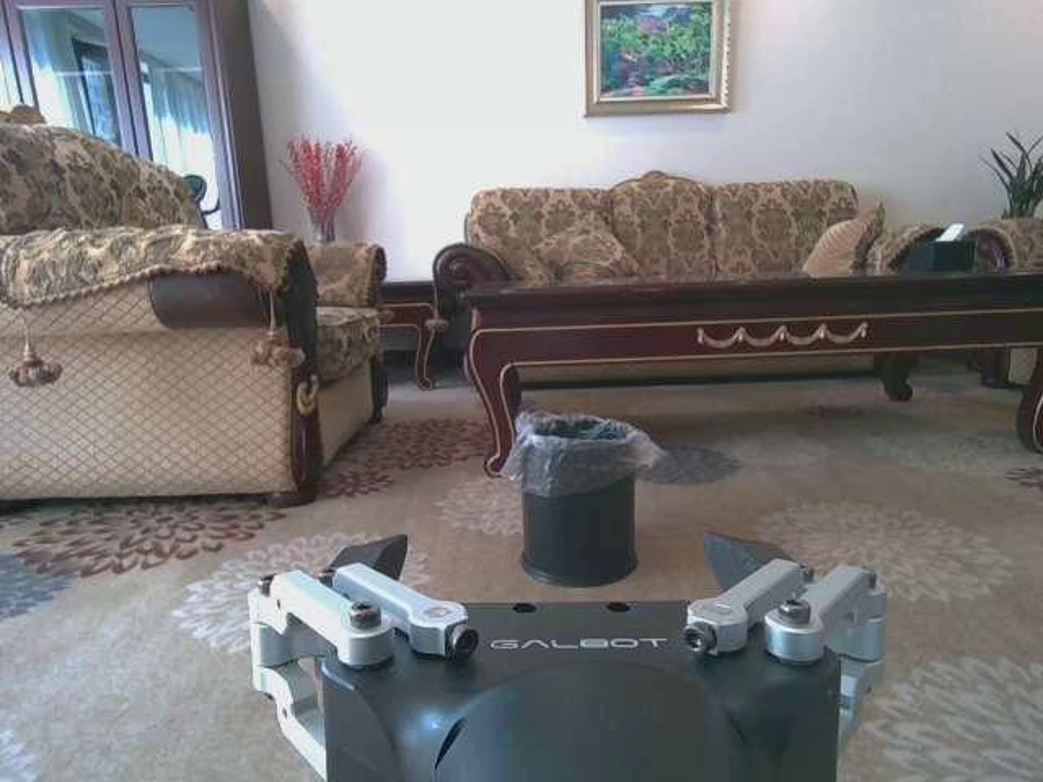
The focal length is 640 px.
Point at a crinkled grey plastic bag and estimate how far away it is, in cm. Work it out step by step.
Position in the image: (563, 455)
Opposite edges: (511, 453), (658, 459)
Span in pixels = √((658 - 511)² + (459 - 453)²) = 147 px
Actual span ≈ 26.4 cm
Depth = focal length × actual span / span in pixels = 640 × 26.4 / 147 = 114.9 cm
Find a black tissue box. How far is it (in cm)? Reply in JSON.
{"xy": [936, 256], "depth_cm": 181.6}
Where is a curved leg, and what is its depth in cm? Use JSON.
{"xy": [897, 365], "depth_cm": 243.5}
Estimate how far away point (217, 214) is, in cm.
323.9
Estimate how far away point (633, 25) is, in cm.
338.7
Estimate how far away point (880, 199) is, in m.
3.51
